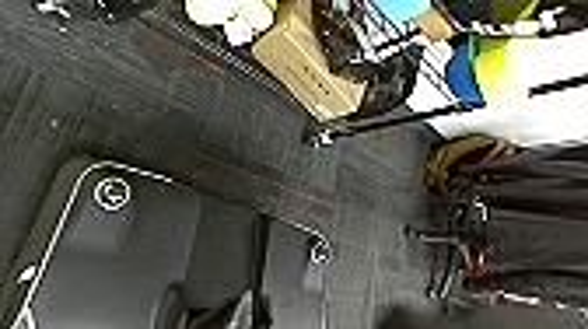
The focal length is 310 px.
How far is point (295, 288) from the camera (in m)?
0.795
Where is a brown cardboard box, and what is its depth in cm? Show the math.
Pixel: (285, 50)
Edges: (277, 24), (356, 103)
Apparent span = sqrt((356 - 277)^2 + (103 - 24)^2) = 112 px
Real span ≈ 31.3 cm
Depth = focal length * real span / apparent span = 310 * 31.3 / 112 = 86.6 cm
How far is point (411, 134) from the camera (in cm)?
182.5
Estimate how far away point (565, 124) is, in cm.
150.0
